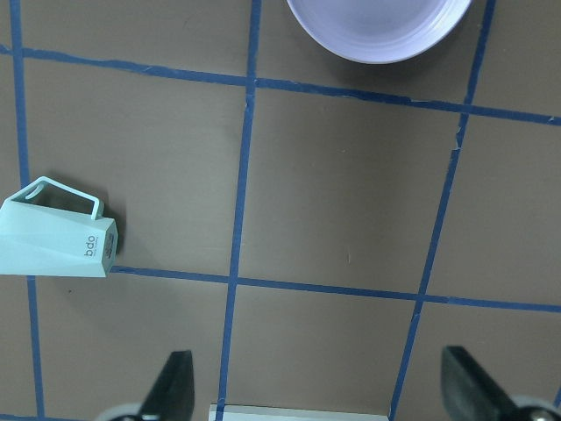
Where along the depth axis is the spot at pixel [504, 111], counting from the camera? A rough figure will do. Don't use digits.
Forty-six centimetres

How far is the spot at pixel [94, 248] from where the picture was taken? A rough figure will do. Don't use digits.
Forty-two centimetres

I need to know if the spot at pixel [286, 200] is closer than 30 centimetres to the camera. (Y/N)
N

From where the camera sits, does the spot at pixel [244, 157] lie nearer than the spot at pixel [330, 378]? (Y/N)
Y

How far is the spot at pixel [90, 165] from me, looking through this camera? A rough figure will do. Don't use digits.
Forty-six centimetres

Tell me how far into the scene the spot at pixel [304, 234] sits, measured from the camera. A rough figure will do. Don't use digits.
Forty-nine centimetres

